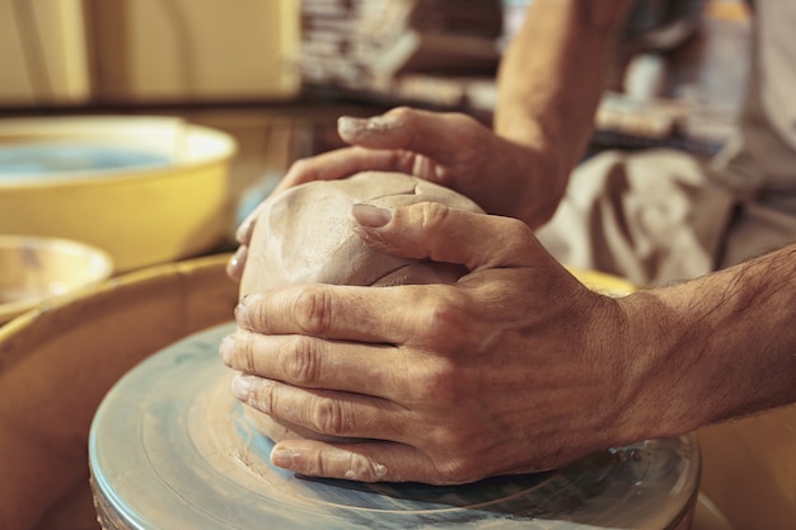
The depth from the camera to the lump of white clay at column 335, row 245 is 20.4 inches.
